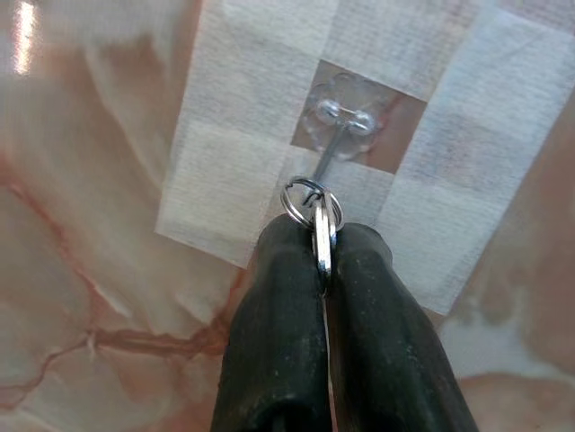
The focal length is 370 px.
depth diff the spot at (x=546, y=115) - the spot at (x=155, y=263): -3.1 centimeters.
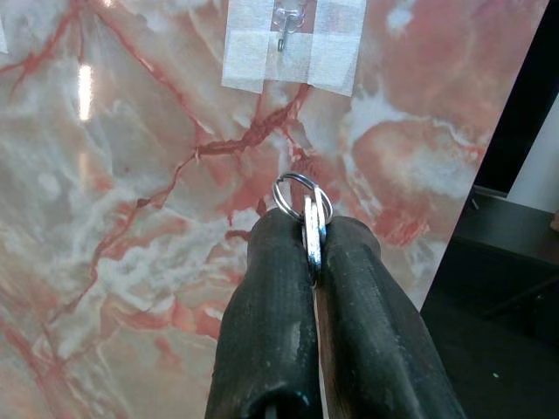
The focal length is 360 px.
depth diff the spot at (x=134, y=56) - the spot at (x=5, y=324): -15.9 centimeters.
